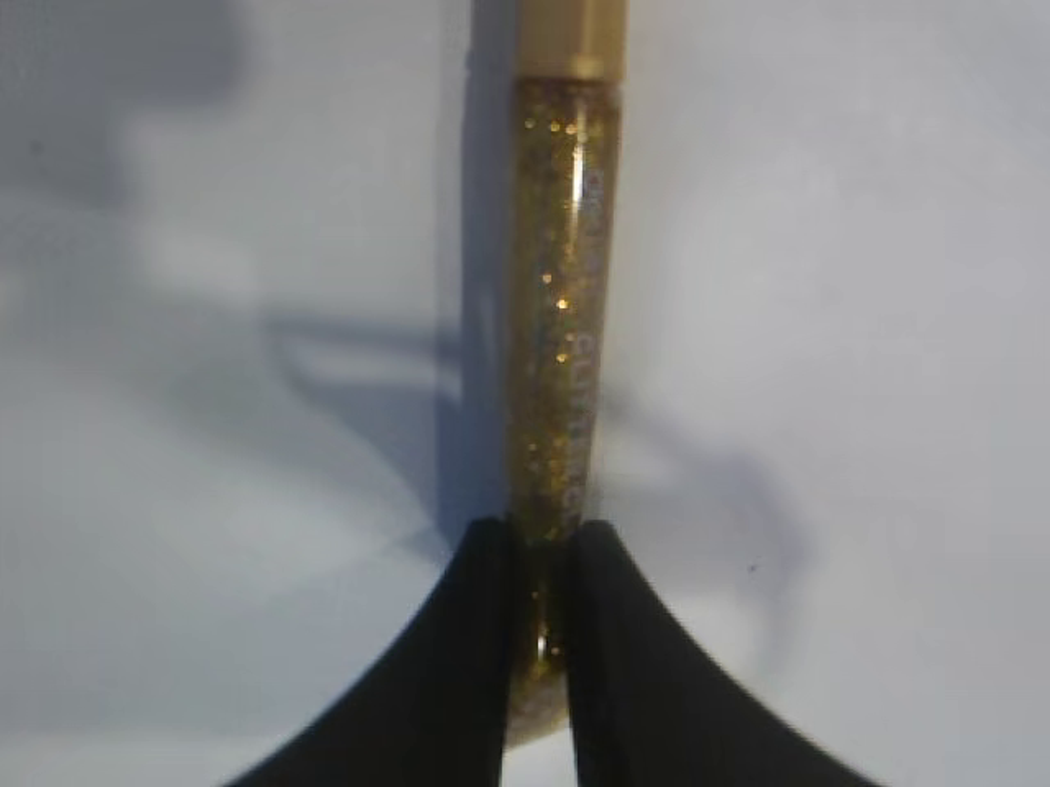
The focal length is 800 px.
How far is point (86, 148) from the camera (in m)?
0.106
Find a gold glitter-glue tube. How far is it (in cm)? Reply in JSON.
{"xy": [570, 40], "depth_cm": 9.5}
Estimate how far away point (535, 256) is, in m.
0.101
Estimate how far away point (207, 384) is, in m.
0.116
